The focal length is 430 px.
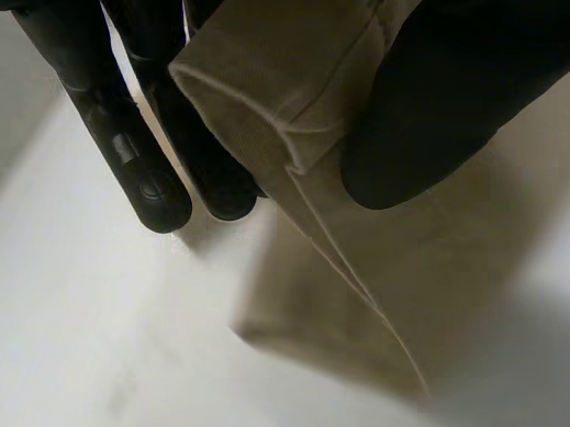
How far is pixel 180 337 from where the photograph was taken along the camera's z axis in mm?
284

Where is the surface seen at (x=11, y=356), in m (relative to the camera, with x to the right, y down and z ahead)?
(-0.275, 0.144, 0.422)

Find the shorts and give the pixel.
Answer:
[288,78]

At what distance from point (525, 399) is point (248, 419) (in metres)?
0.13

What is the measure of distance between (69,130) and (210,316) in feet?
1.54

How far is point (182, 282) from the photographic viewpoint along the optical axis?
308 millimetres

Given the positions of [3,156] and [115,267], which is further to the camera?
[3,156]

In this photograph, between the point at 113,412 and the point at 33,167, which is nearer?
the point at 113,412

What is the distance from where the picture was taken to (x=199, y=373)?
259 mm

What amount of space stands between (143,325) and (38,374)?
0.14 meters

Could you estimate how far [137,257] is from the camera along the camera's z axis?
358mm

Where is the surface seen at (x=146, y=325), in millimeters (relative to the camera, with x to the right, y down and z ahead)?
(-101, 82, 311)

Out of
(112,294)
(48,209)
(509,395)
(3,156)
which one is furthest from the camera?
(3,156)

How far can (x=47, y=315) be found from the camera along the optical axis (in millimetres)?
411

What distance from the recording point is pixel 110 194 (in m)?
0.44

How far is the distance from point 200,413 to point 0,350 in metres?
0.32

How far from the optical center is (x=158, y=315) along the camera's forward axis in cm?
30.7

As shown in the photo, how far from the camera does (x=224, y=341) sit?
0.26 m
